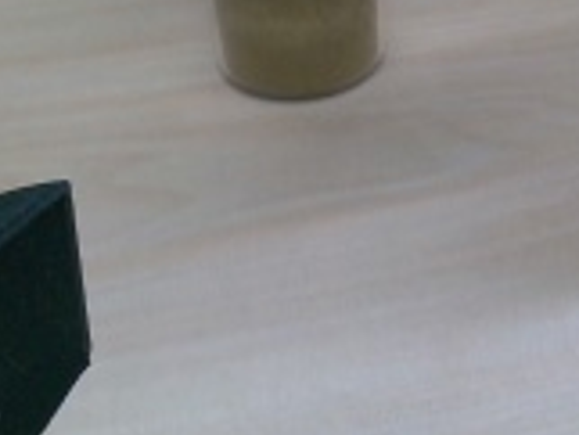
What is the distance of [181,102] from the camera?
292 mm

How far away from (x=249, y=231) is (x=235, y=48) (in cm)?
7.6

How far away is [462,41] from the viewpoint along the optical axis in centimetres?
30.1

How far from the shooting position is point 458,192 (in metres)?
0.244

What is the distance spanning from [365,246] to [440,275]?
0.025m

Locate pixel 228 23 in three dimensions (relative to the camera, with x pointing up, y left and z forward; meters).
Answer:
(0.070, 0.021, 0.279)

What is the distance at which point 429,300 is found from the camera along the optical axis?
219 mm

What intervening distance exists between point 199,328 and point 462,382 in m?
0.073

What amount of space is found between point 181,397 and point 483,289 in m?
0.087

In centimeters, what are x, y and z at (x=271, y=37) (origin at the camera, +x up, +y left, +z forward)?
(6.3, 0.6, 27.3)

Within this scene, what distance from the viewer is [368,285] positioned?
226mm

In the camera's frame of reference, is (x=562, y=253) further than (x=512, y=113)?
No

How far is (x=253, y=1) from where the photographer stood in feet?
0.878

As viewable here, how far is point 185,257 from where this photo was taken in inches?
9.50

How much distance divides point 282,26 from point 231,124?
0.039m

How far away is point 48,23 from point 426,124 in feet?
0.562

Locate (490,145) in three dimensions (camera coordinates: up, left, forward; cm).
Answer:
(2.4, -6.8, 25.7)

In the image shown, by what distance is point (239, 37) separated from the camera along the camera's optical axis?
27.8 cm

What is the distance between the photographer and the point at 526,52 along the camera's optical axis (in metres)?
0.291
